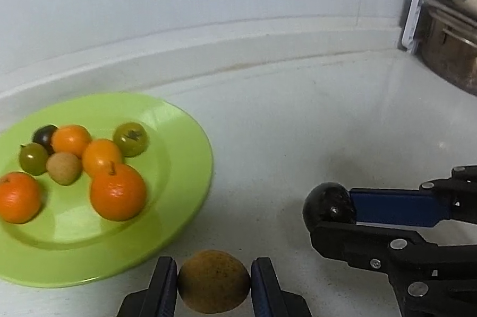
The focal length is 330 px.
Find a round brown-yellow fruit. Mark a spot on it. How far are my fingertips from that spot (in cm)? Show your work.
Where the fingertips would meet: pixel (212, 268), depth ≈ 13.1 cm
Round brown-yellow fruit: pixel (214, 281), depth ≈ 10.6 cm
Forward = object depth - fingertip depth = 10.6 - 13.1 = -2.5 cm
Right of the fingertips ≈ 0.1 cm
Down from the fingertips ≈ -0.2 cm
Straight-line distance = √(forward² + right² + down²) = √((-2.5)² + 0.1² + (-0.2)²) = 2.5 cm
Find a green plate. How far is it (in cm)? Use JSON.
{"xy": [175, 163], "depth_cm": 25.6}
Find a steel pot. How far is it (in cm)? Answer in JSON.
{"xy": [467, 57], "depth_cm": 38.3}
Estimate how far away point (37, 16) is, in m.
0.265
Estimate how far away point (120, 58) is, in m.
0.333
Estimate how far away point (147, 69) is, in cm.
35.3
